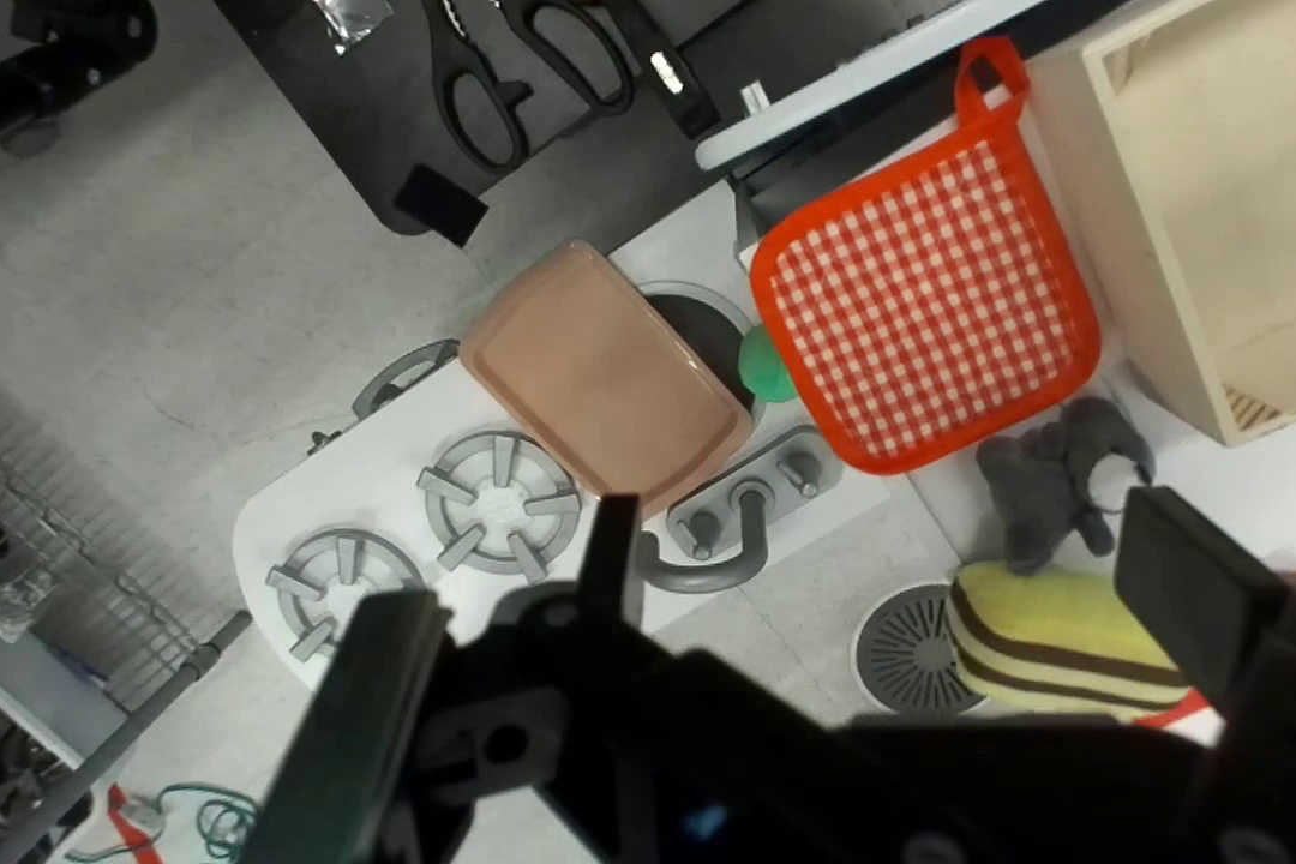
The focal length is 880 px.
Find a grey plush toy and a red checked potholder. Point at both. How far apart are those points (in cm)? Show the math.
Grey plush toy: at (1039, 466), depth ≈ 31.6 cm
Red checked potholder: at (927, 313), depth ≈ 31.8 cm
Difference across the image ≈ 6.8 cm
Depth difference = 31.8 - 31.6 = 0.2 cm
Total distance = sqrt(difference across the image^2 + depth difference^2) = sqrt(6.8^2 + 0.2^2) = 6.8 cm
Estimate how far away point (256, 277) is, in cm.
116.0
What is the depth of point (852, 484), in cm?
73.5
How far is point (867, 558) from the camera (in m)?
1.26
